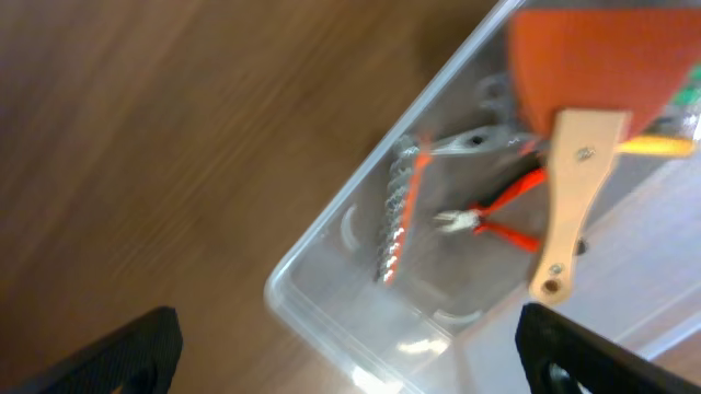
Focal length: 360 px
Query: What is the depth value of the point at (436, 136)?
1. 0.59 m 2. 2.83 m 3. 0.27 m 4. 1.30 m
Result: 3
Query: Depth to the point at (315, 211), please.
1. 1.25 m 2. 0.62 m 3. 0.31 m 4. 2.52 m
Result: 3
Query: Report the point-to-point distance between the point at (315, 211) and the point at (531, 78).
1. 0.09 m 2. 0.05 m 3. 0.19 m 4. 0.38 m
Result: 3
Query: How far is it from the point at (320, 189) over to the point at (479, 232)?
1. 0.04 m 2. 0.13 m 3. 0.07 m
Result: 2
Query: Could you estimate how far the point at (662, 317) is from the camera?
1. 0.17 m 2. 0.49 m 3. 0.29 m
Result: 3
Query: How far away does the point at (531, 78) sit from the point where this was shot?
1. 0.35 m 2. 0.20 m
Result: 2
